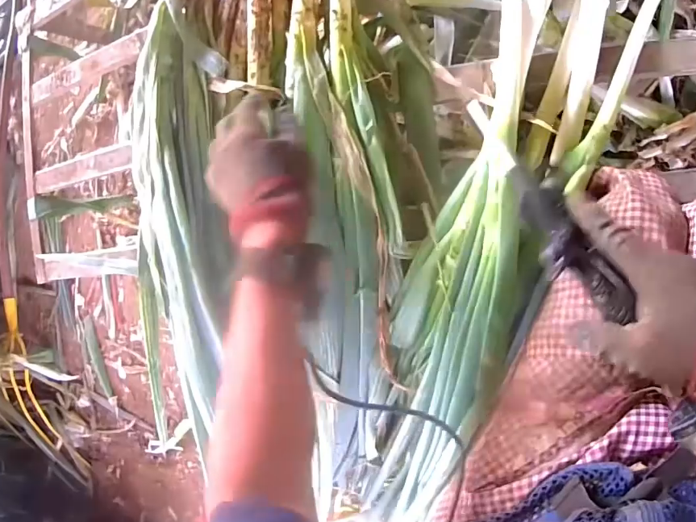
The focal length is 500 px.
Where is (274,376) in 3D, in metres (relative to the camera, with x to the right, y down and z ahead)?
(-0.051, 0.081, 0.336)

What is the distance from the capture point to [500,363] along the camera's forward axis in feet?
1.51

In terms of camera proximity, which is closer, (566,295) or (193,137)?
(566,295)

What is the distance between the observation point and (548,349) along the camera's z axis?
0.42 m

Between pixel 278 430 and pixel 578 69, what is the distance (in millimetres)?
441

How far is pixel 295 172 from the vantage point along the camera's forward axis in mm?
398

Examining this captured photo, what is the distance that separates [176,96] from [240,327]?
12.02 inches

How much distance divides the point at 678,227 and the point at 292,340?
361mm

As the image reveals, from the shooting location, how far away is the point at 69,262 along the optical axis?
2.337ft

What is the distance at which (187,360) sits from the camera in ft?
1.80

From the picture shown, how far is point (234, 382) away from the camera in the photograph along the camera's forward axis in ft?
1.11

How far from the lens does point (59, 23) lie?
798 mm

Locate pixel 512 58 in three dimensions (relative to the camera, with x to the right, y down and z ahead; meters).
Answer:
(0.165, -0.199, 0.443)

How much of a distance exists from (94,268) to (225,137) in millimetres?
401

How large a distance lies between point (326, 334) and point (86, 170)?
1.549 feet

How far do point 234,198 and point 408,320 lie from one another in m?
0.24

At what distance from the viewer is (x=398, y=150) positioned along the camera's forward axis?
0.53 metres

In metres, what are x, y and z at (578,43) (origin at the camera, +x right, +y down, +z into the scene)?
(0.244, -0.227, 0.445)

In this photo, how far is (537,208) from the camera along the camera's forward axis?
326 mm
